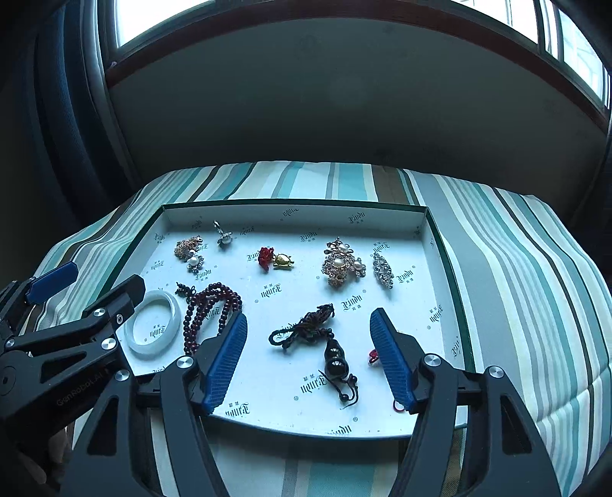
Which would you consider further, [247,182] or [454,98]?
[454,98]

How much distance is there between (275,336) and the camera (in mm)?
177

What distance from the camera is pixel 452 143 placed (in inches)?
20.49

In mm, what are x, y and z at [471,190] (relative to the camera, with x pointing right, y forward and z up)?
(302, 344, 121)

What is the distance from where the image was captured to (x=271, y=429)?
103 mm

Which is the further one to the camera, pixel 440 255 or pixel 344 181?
pixel 344 181

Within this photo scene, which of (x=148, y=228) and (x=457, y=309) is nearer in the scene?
(x=457, y=309)

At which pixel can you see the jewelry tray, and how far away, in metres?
(408,309), 0.185 metres

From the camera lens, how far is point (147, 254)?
0.795 feet

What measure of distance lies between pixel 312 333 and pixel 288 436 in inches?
3.14

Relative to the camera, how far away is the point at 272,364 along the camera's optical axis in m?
0.162

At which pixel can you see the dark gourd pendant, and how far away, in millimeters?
(336,359), 149 millimeters

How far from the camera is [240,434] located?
0.124 m

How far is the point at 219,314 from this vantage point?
19.3 centimetres

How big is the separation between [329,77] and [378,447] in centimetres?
67.1

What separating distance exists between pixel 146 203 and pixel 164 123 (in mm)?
403

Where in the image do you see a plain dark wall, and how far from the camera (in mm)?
(344, 126), 555 mm

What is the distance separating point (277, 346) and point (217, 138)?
663 millimetres

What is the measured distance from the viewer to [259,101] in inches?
20.45

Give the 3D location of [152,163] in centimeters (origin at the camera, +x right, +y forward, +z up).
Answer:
(-57.6, 67.6, 34.7)
